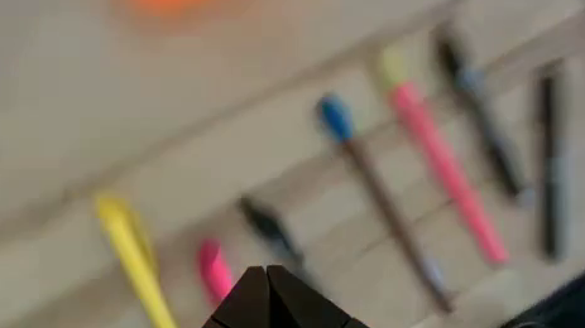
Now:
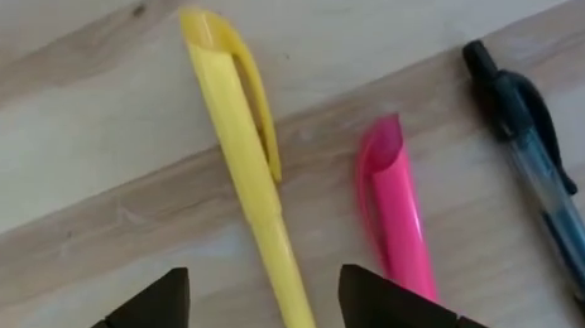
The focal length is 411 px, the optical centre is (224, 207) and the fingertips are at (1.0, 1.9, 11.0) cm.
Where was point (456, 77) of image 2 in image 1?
[240, 212]
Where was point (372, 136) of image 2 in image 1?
[203, 248]
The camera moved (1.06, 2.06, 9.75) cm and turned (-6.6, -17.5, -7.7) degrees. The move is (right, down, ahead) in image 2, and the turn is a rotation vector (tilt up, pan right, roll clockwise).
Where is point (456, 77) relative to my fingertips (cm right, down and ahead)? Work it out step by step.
Match in image 1: (240, 212)
Lens distortion: small
With the camera's turn undone = (240, 212) rotated by (6.6, 17.5, 7.7) degrees = (374, 174)
Shift in y = 174 − 77 = 97 px
Pixels from centre = 174 − 207 = -33 px
Depth = (focal length × move down − pixels from centre × move ahead) / shift = (411 × 2.06 − (-33) × 9.75) / 97 = (846.66 − (-321.75)) / 97 = 1168.41 / 97 = 12.0 cm
Right of the camera = (x − centre x) × depth / focal length = (456 − 224) × 12.0 / 411 = 6.8 cm
Down from the camera = (y − centre y) × depth / focal length = (77 − 207) × 12.0 / 411 = -3.8 cm
Offset = (right, down, depth) − fingertips = (6.8, -3.8, 12.0) − (1.0, 1.9, 11.0) = (5.8, -5.7, 1.0) cm
Between the fingers? no
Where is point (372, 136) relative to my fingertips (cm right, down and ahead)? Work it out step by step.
Match in image 1: (203, 248)
Lens distortion: small
With the camera's turn undone = (203, 248) rotated by (6.6, 17.5, 7.7) degrees = (328, 206)
Shift in y = 206 − 136 = 70 px
Pixels from centre = 206 − 207 = -1 px
Depth = (focal length × move down − pixels from centre × move ahead) / shift = (411 × 2.06 − (-1) × 9.75) / 70 = (846.66 − (-9.75)) / 70 = 856.41 / 70 = 12.2 cm
Right of the camera = (x − centre x) × depth / focal length = (372 − 224) × 12.2 / 411 = 4.4 cm
Down from the camera = (y − centre y) × depth / focal length = (136 − 207) × 12.2 / 411 = -2.1 cm
Offset = (right, down, depth) − fingertips = (4.4, -2.1, 12.2) − (1.0, 1.9, 11.0) = (3.4, -4.0, 1.2) cm
Between the fingers? no
